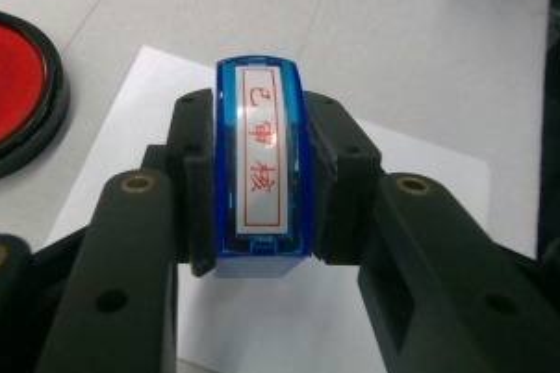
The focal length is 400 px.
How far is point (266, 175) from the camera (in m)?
0.10
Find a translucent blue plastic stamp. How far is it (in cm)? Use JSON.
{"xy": [262, 154], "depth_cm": 9.5}
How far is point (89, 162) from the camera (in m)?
0.15
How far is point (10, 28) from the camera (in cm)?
15.3
